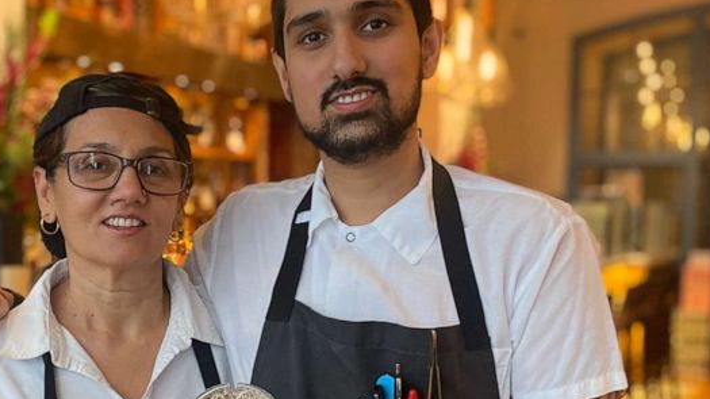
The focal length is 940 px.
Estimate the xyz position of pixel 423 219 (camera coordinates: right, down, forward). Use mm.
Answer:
(100, 31, 1424)

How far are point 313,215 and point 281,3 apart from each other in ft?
1.08

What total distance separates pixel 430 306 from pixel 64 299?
0.55 metres

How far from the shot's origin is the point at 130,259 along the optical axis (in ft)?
4.28

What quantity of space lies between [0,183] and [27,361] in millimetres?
2396

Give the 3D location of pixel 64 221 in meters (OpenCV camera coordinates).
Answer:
(-0.42, 0.03, 1.33)

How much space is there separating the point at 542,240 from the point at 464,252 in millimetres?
110

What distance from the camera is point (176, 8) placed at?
5.08 meters

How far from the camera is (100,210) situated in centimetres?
129

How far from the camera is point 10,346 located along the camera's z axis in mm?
1261

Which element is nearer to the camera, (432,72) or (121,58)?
(432,72)

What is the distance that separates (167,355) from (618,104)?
9986mm

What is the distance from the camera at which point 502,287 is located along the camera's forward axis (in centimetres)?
138

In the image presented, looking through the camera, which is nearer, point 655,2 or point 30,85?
point 30,85

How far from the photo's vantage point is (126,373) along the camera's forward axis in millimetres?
1343

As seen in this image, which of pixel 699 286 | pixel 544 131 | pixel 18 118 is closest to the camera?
pixel 18 118

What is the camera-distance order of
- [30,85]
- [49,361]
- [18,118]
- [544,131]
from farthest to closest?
[544,131]
[30,85]
[18,118]
[49,361]

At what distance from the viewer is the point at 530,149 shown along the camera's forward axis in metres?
11.2

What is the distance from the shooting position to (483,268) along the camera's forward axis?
54.8 inches

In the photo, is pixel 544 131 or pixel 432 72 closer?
pixel 432 72

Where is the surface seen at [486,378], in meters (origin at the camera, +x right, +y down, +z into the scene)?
(0.18, 0.25, 1.36)

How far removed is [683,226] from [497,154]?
2.05 meters

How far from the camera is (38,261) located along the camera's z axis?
3610 millimetres
